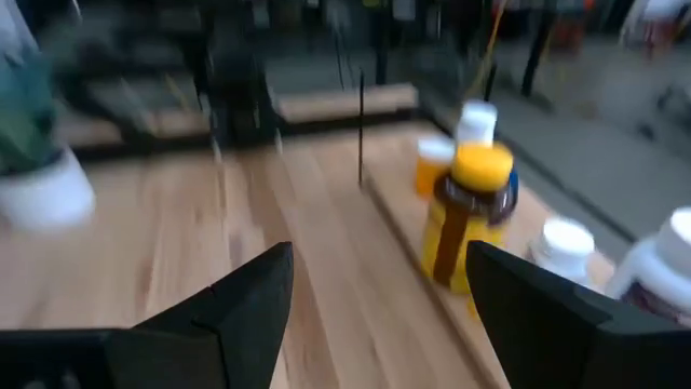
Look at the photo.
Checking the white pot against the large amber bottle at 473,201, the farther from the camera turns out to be the white pot.
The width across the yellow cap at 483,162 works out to 46 mm.
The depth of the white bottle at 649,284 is 241 mm.
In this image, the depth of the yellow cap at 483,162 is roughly 276 mm.
